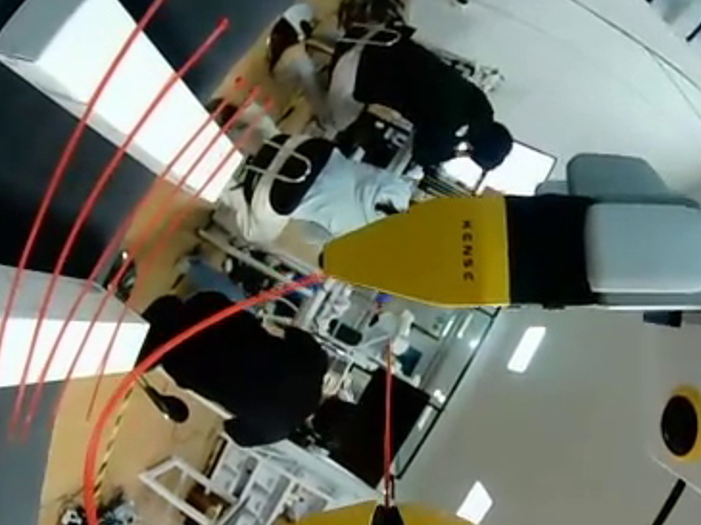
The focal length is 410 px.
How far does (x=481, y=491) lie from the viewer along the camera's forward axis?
10.543ft

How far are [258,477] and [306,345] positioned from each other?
3.444m

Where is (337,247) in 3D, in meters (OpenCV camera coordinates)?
(-0.004, -0.004, 0.108)

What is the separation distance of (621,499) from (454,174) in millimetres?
2159

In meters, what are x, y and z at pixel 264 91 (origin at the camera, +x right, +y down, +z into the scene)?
(-0.446, -0.879, 1.907)

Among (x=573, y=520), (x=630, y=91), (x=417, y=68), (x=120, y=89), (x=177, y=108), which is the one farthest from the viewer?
(x=630, y=91)

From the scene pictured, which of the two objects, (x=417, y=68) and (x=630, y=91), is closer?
(x=417, y=68)

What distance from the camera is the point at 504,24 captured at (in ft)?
7.525

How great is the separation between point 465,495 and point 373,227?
426.1 centimetres

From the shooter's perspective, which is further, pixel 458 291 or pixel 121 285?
pixel 121 285

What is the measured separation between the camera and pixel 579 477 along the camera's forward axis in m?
2.009

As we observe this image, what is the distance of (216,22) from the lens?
39.9cm

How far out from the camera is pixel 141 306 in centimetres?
182.2

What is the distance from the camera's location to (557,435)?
262.5cm

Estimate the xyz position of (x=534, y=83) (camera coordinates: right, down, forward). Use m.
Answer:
(1.355, -1.434, 2.680)

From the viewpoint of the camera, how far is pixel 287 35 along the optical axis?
1.727 m

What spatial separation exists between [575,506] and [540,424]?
121.2 centimetres

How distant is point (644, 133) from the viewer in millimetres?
2315

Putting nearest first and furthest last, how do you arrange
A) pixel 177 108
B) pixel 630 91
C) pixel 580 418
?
pixel 177 108
pixel 630 91
pixel 580 418

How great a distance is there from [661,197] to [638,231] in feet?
0.044

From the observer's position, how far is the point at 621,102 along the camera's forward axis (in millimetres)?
2234

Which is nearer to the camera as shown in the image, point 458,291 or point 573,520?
point 458,291

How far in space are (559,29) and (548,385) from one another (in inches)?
119.49
